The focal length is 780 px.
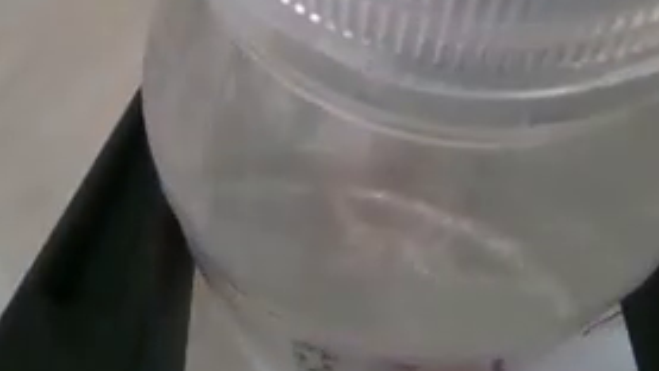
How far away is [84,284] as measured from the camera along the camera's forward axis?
3.39 inches

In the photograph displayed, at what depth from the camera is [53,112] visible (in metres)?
0.169

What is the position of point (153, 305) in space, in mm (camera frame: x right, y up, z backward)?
(-19, -13, -87)

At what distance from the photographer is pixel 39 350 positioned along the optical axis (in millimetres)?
79

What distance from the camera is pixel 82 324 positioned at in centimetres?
8.2

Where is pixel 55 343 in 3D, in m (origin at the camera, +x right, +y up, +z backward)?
(-0.028, -0.016, -0.080)

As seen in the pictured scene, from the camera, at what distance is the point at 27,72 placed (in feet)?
0.521

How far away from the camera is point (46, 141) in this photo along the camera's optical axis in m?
0.173

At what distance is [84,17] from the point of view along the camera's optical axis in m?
0.159

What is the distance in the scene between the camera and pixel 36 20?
0.152m

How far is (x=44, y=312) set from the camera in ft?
0.271
